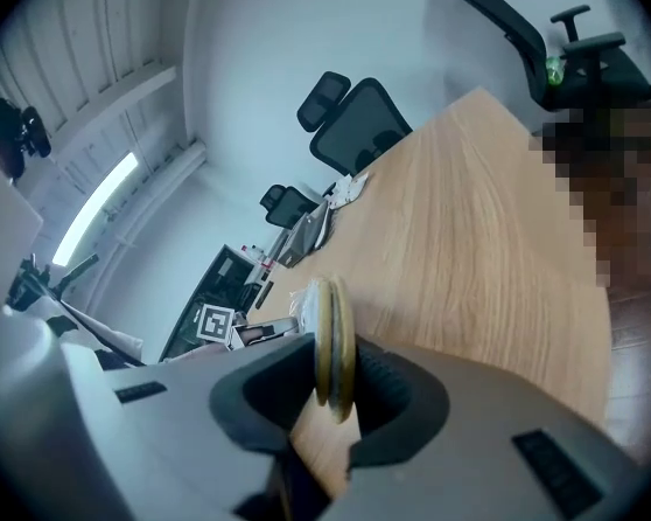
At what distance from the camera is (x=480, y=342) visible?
0.352 feet

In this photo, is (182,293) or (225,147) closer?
(225,147)

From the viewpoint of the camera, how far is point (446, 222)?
200 mm

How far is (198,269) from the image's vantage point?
8.261 ft

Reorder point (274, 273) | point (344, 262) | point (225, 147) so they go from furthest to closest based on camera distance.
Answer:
1. point (225, 147)
2. point (274, 273)
3. point (344, 262)

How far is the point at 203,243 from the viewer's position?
256.2 centimetres

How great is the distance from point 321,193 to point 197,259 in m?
2.227

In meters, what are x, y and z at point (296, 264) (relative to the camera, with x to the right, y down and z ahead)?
(-0.113, 0.017, 0.691)

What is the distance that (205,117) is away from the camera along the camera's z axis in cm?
152.4

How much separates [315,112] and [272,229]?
240.4cm

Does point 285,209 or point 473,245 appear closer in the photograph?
point 473,245

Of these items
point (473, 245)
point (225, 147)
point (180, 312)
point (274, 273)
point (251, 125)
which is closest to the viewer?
point (473, 245)

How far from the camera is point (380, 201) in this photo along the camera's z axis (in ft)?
1.288

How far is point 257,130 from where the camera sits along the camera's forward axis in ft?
5.000

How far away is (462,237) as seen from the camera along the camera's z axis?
0.169 meters

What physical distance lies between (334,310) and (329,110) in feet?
3.591

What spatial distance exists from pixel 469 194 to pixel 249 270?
130.88 inches

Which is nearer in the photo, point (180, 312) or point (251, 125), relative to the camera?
point (251, 125)

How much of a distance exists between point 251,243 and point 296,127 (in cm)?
207.0

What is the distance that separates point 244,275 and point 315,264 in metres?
2.940

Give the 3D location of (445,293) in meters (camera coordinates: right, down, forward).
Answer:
(0.122, 0.035, 0.158)

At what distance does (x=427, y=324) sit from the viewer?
15.8 centimetres

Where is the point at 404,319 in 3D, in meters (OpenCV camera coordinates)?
(0.089, 0.068, 0.185)
